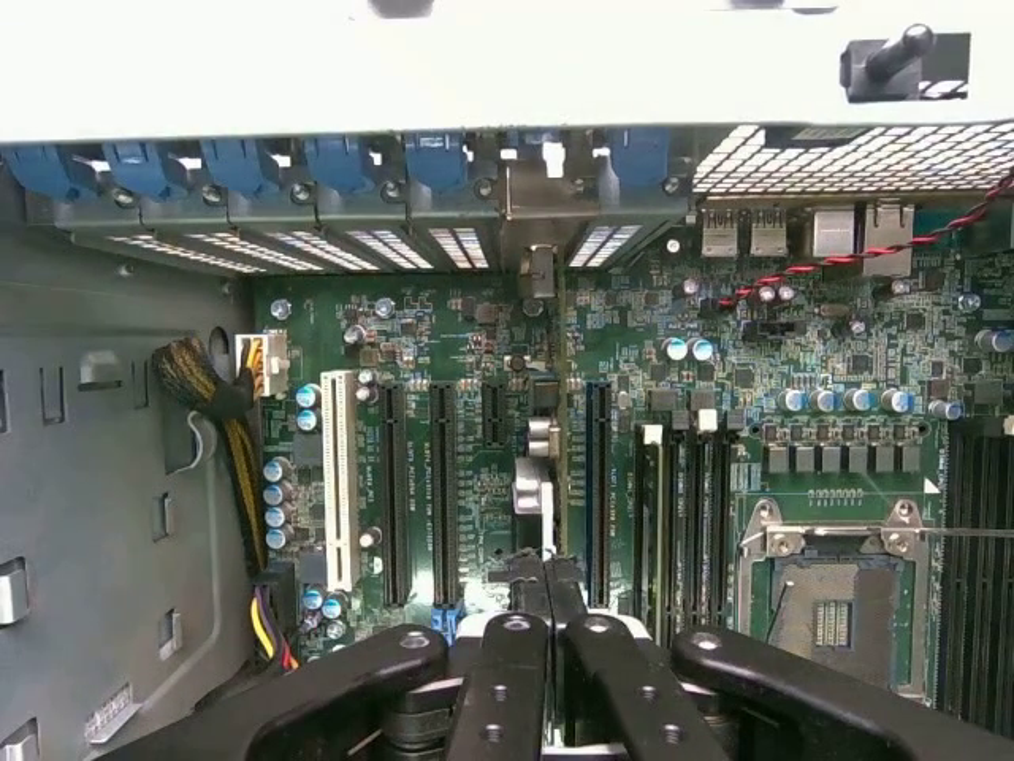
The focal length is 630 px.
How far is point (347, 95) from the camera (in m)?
0.095
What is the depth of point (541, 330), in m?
0.247
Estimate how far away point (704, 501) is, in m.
0.248
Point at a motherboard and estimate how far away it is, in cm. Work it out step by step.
Position in the image: (737, 466)
Endpoints: (264, 441), (949, 460)
Size in pixels = √((949 - 264)² + (460 - 441)²) = 685 px
True size ≈ 27.5 cm
Depth = focal length × true size / size in pixels = 630 × 27.5 / 685 = 25.3 cm
